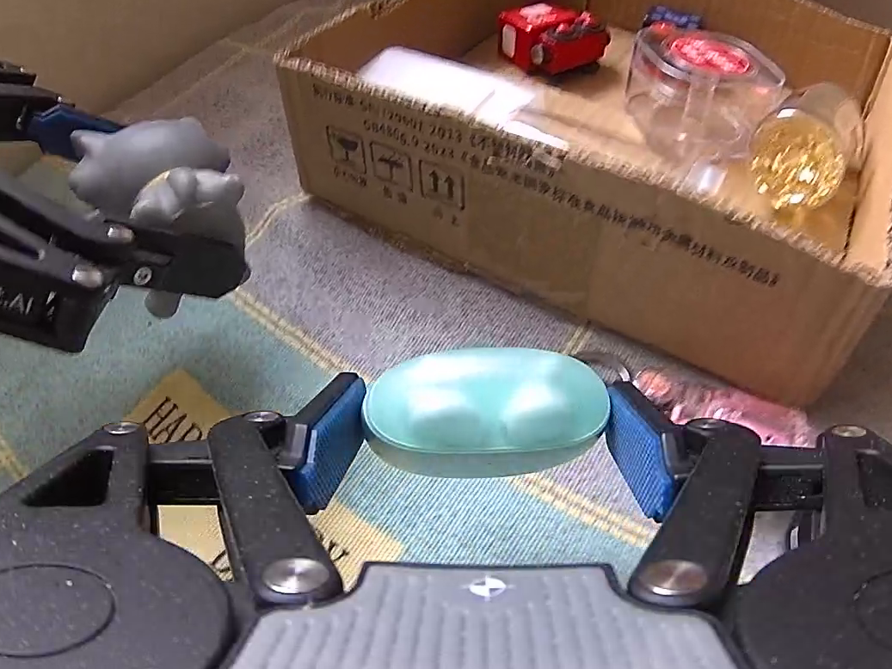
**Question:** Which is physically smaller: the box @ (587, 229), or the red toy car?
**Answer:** the red toy car

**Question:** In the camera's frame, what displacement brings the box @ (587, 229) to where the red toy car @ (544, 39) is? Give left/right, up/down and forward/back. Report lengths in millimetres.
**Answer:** left 3 mm, then up 110 mm, then forward 126 mm

